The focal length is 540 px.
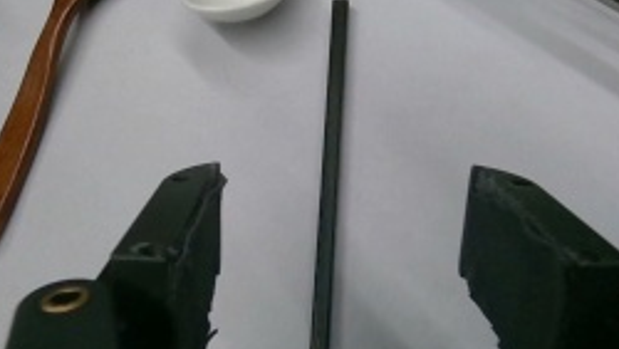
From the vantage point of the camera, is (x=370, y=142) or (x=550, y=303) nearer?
(x=550, y=303)

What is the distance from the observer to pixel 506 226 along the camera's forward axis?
86mm

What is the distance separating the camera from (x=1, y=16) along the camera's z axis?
23.4 centimetres

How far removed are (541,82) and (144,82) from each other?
140 mm

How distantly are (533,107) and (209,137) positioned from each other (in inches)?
4.18

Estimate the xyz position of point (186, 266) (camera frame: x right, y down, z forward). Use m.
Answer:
(-0.017, 0.013, 0.075)

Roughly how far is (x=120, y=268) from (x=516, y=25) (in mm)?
168

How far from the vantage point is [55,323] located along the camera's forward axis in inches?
2.43

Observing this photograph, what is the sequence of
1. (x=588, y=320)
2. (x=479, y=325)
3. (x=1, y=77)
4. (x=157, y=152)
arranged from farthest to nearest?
(x=1, y=77) > (x=157, y=152) > (x=479, y=325) > (x=588, y=320)

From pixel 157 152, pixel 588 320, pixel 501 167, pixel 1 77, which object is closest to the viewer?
pixel 588 320

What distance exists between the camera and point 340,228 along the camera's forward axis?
0.160 meters

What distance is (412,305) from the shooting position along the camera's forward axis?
146mm

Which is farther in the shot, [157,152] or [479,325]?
[157,152]

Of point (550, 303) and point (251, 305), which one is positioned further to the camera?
point (251, 305)

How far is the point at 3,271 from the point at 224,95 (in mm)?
93

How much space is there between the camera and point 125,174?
0.592 feet

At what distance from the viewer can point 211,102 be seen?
192 mm

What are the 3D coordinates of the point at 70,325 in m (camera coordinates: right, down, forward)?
(-0.028, 0.017, 0.061)

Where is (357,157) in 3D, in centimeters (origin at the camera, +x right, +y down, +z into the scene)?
(1.5, -0.6, 17.2)

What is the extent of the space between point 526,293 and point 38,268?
146mm

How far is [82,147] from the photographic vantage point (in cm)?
18.9

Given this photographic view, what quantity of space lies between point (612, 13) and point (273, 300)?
150mm

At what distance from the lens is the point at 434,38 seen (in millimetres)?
192
